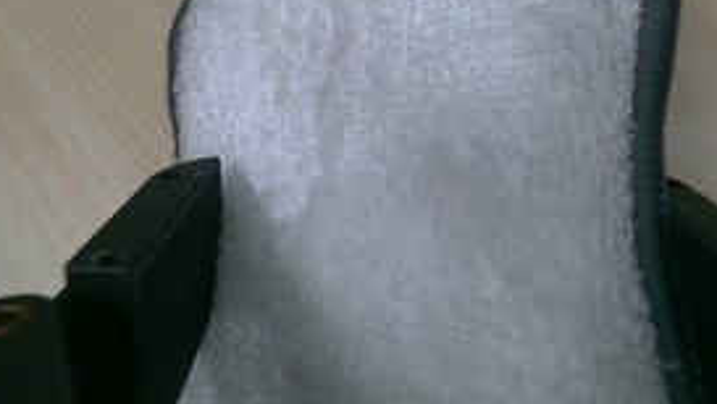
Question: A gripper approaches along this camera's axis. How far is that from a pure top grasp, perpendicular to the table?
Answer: about 16°

